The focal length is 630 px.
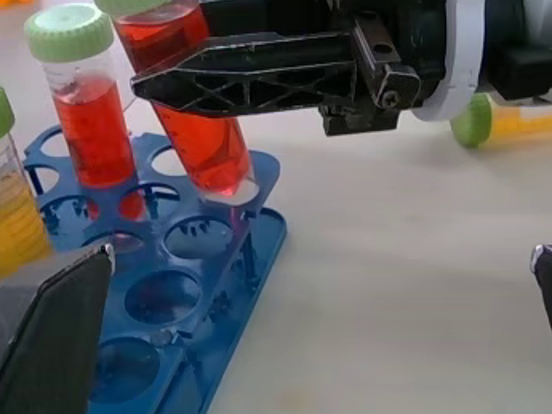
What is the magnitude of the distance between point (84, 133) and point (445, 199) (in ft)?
0.614

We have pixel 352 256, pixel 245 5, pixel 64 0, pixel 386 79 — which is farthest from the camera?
pixel 64 0

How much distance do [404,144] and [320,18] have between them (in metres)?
0.147

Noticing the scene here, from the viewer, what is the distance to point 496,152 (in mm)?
370

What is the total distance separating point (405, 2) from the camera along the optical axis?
0.719 ft

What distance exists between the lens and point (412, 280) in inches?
11.59

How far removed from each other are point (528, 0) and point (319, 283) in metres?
0.148

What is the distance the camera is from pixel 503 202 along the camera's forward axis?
334mm

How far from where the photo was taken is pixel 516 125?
373mm

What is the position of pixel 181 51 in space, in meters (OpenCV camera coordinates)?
(-0.034, -0.055, 0.228)

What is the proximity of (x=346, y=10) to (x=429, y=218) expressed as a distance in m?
0.143

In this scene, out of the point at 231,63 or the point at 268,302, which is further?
the point at 268,302

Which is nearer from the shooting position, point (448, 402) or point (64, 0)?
point (448, 402)

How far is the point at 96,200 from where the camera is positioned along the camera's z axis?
28.6 cm

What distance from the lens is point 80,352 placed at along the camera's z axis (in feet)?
0.283

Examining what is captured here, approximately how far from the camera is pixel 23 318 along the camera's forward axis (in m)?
0.071

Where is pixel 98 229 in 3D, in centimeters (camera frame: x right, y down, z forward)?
(-7.7, 1.0, 27.2)

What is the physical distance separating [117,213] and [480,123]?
0.689ft

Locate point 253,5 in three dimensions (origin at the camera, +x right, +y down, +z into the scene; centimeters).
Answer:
(-0.9, -7.9, 25.2)

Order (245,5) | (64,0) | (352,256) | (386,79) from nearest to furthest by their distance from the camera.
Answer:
(386,79) → (245,5) → (352,256) → (64,0)

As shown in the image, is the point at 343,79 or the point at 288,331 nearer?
the point at 343,79

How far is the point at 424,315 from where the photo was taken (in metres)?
0.277

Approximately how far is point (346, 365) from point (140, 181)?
126 millimetres
